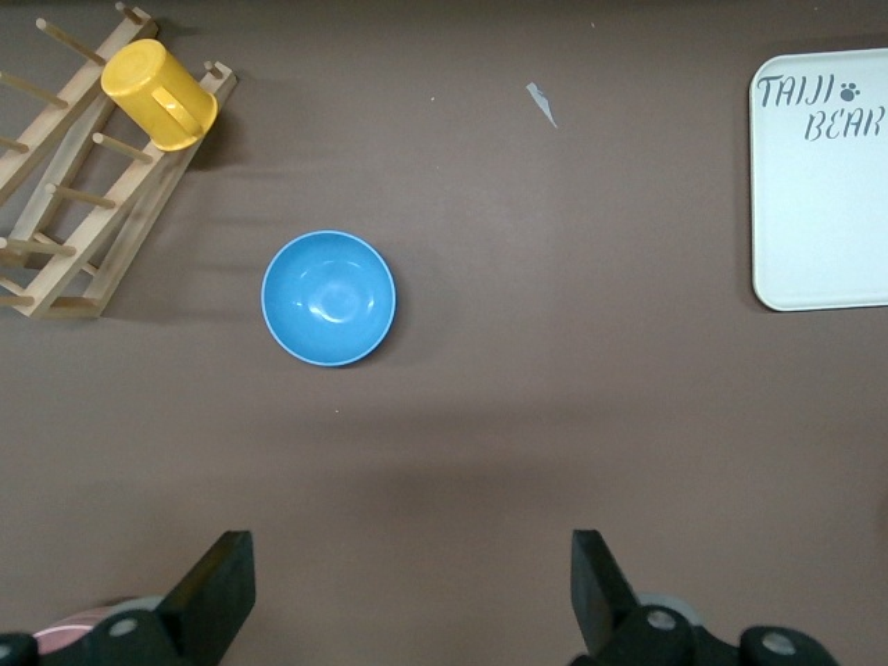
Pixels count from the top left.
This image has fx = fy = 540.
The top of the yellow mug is 117 mm above the work surface.
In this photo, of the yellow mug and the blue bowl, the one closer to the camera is the yellow mug.
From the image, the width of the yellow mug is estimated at 64 mm.
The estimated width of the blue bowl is 135 mm.
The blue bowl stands 38 mm high.
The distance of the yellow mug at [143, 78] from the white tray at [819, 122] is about 658 mm.
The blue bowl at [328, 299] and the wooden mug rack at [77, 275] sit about 278 mm from each other.
